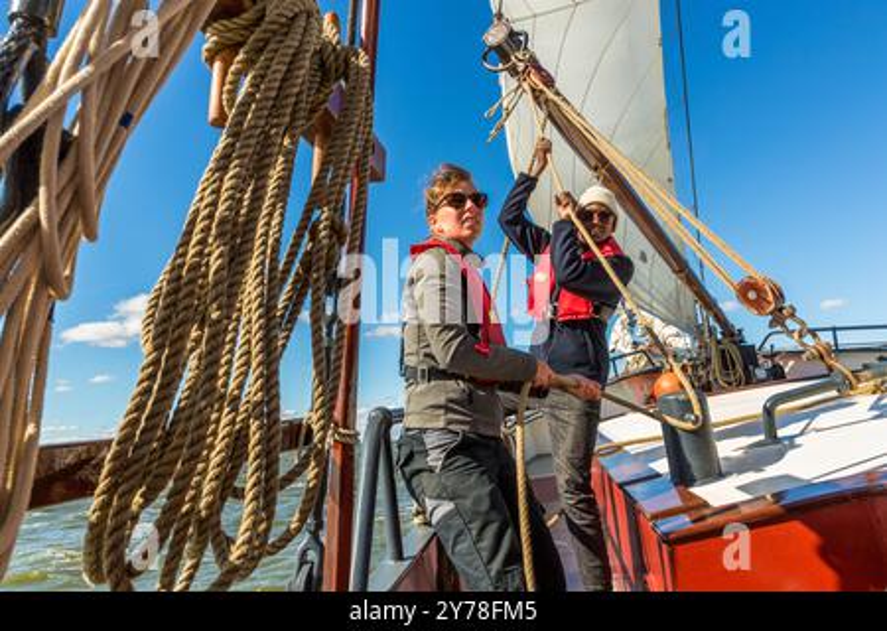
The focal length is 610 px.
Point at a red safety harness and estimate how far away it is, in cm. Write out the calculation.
Pixel: (474, 294)
Opposite edges: (436, 239), (503, 346)
Apparent span = √((503 − 436)² + (346 − 239)²) = 126 px
Actual span ≈ 40.1 cm
Depth = focal length × actual span / apparent span = 610 × 40.1 / 126 = 194.1 cm
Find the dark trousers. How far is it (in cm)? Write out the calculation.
Pixel: (578, 482)
Opposite edges: (564, 393), (596, 590)
Apparent span = √((596 − 564)² + (590 − 393)²) = 200 px
Actual span ≈ 78.8 cm
Depth = focal length × actual span / apparent span = 610 × 78.8 / 200 = 240.3 cm
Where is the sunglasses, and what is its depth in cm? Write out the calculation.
Pixel: (462, 200)
Opposite edges: (438, 202), (485, 200)
Apparent span = √((485 − 438)² + (202 − 200)²) = 47 px
Actual span ≈ 15.7 cm
Depth = focal length × actual span / apparent span = 610 × 15.7 / 47 = 203.8 cm
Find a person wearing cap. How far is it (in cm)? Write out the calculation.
Pixel: (570, 340)
Opposite edges: (543, 139), (590, 588)
Apparent span = √((590 − 543)² + (588 − 139)²) = 451 px
Actual span ≈ 190.5 cm
Depth = focal length × actual span / apparent span = 610 × 190.5 / 451 = 257.7 cm
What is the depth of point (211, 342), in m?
1.200
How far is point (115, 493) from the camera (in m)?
1.114
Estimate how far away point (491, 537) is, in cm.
172.1
